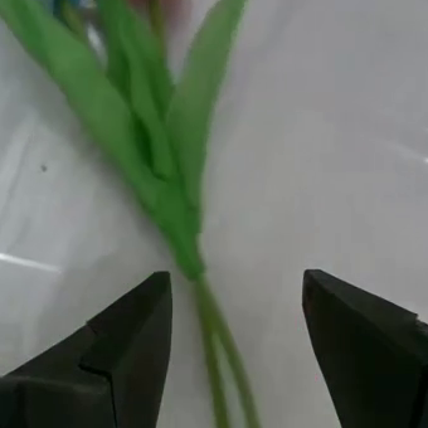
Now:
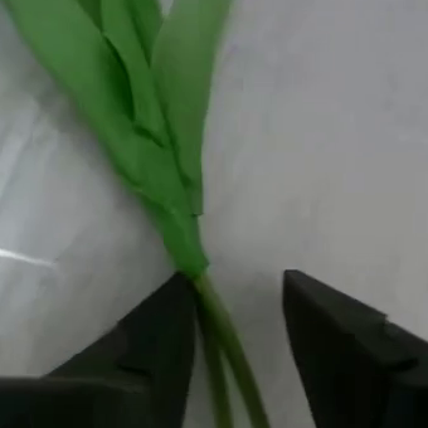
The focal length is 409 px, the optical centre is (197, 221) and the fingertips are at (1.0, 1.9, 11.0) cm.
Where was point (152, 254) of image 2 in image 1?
[157, 264]
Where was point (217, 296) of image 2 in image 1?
[214, 299]
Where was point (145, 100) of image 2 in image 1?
[161, 153]
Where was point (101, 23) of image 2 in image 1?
[130, 99]
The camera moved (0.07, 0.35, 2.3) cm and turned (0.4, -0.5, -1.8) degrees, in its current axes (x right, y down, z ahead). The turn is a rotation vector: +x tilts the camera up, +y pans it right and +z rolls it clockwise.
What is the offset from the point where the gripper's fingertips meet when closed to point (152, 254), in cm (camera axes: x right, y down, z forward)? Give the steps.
Match in image 1: (157, 264)
Lens distortion: small, but the parallax is too slight for a reliable depth
Depth by eye ≈ 10.1 cm
Right of the camera = (x - centre x) × depth / focal length = (152 - 197) × 10.1 / 409 = -1.1 cm
Down from the camera = (y - centre y) × depth / focal length = (254 - 221) × 10.1 / 409 = 0.8 cm
Offset = (right, down, depth) - fingertips = (-1.1, 0.8, 10.1) - (1.0, 1.9, 11.0) = (-2.1, -1.1, -0.9) cm
Between the fingers? maybe
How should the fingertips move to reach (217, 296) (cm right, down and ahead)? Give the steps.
Match in image 1: (214, 299)
Lens distortion: small
With the camera's turn undone = (214, 299) rotated by (-0.4, 0.5, 1.8) degrees = (215, 303)
Shift in y = 303 - 296 = 7 px, too small to triangulate
Depth by eye ≈ 10.1 cm
Right of the camera = (x - centre x) × depth / focal length = (217 - 197) × 10.1 / 409 = 0.5 cm
Down from the camera = (y - centre y) × depth / focal length = (296 - 221) × 10.1 / 409 = 1.9 cm
Offset = (right, down, depth) - fingertips = (0.5, 1.9, 10.1) - (1.0, 1.9, 11.0) = (-0.5, 0.0, -0.9) cm
Between the fingers? yes
